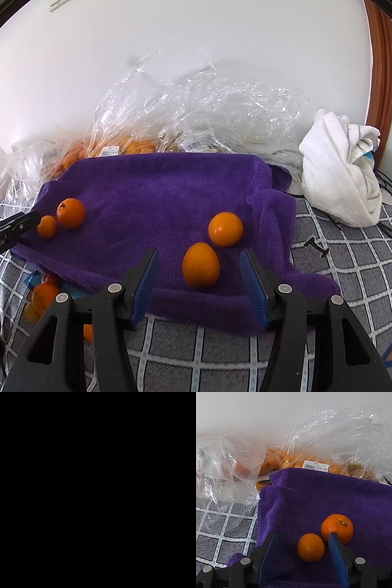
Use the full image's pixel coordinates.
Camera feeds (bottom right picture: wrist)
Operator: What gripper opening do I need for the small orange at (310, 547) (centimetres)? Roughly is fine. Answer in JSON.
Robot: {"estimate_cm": 3}
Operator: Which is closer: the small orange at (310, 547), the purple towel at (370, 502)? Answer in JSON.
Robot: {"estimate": "small orange"}
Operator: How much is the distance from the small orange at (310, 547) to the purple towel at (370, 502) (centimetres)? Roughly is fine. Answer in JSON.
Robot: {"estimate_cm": 18}
